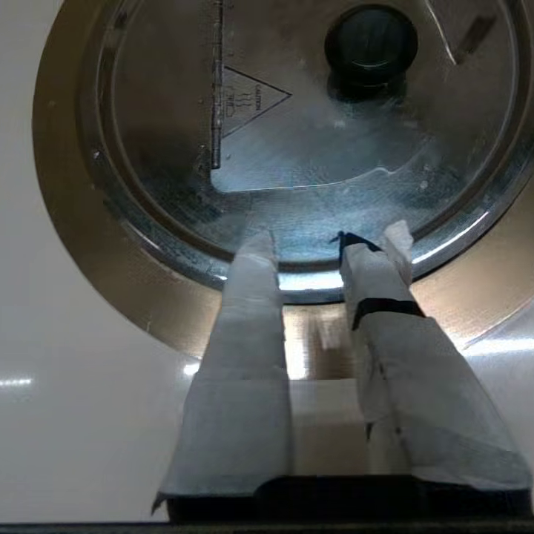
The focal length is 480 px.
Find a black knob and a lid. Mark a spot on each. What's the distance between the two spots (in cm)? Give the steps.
Black knob: at (373, 35), depth ≈ 22.3 cm
Lid: at (317, 119), depth ≈ 23.7 cm
Offset in the image plane ≈ 4.3 cm
Depth offset = 23.7 - 22.3 = 1.4 cm
Distance = √(offset in the image plane² + depth offset²) = √(4.3² + 1.4²) = 4.5 cm
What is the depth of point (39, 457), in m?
0.22
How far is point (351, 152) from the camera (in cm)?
23.1
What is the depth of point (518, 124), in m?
0.22
